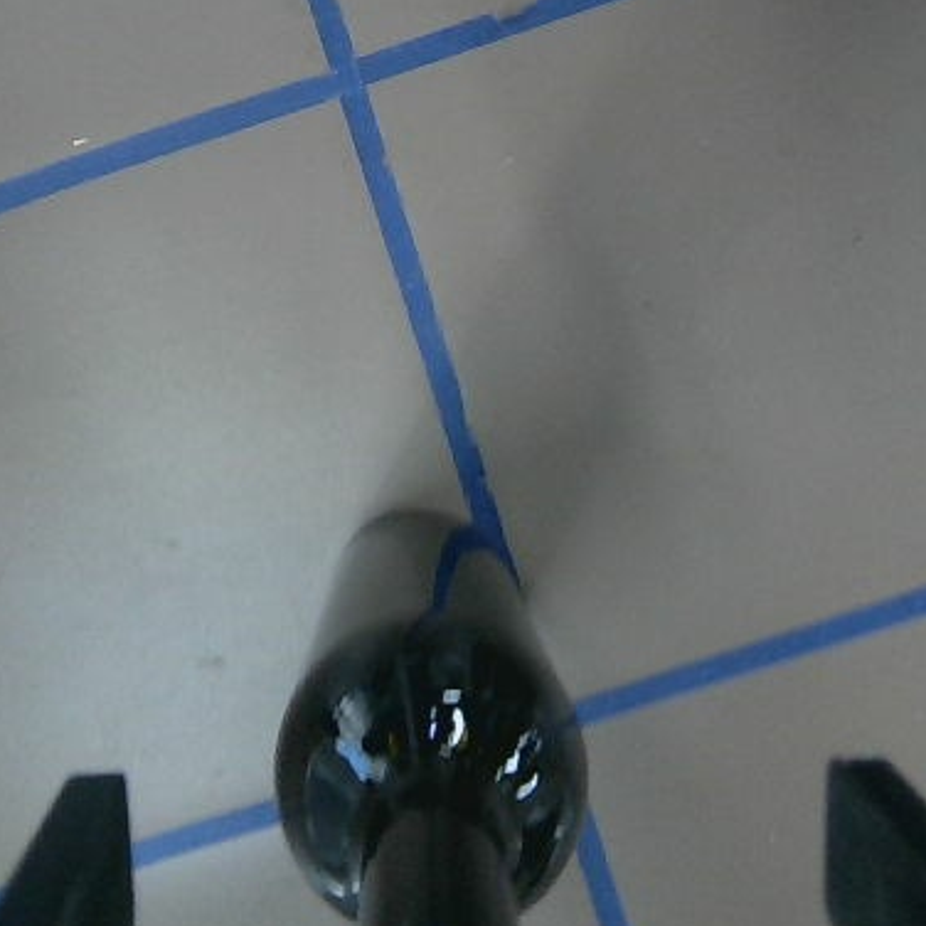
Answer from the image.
Along the tool axis, the bottle sits beyond the tool tip by 0.079 m.
